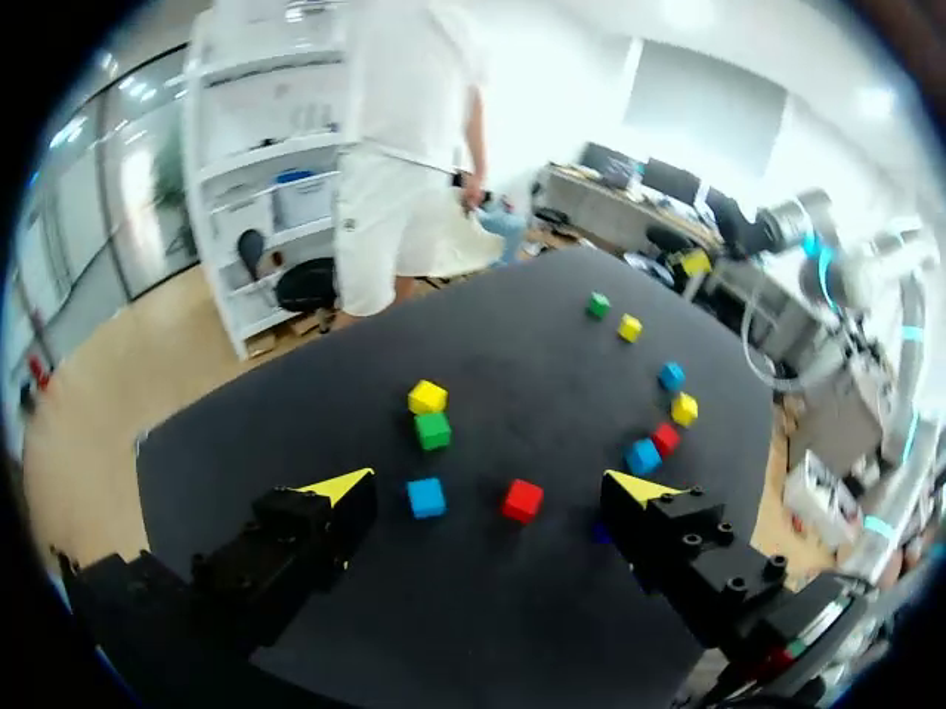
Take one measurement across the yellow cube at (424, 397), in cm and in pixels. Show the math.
True size ≈ 4.5 cm
Endpoints: (408, 397), (447, 397)
Size in pixels = 447 − 408 = 39 px
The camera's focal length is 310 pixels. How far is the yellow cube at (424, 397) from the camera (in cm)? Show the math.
Distance from the camera = focal length × true size ÷ size in pixels = 310 × 4.5 ÷ 39 = 35.8 cm
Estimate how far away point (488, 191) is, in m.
2.333
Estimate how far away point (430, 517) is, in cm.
27.9
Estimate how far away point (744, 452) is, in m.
0.376
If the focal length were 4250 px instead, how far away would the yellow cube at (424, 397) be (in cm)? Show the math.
Distance from the camera = focal length × true size ÷ size in pixels = 4250 × 4.5 ÷ 39 = 490.4 cm
